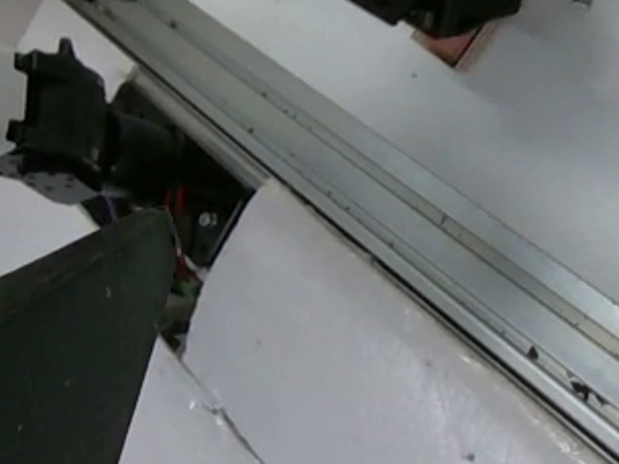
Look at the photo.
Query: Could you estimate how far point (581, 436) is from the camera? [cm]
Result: 40.5 cm.
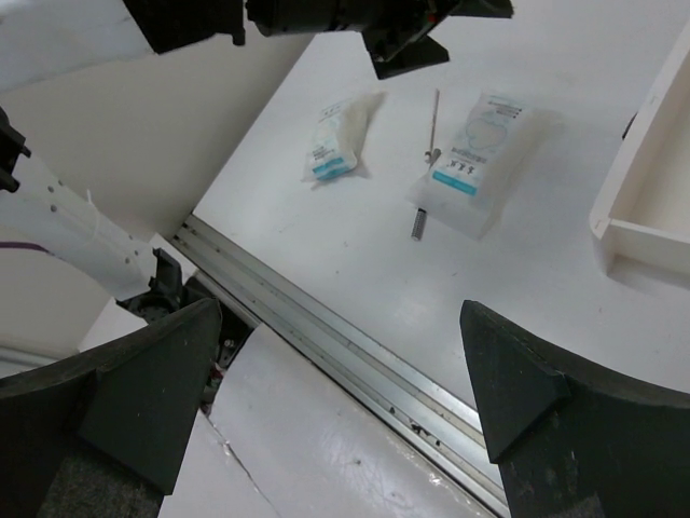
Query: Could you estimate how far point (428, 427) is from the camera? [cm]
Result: 41.8 cm.
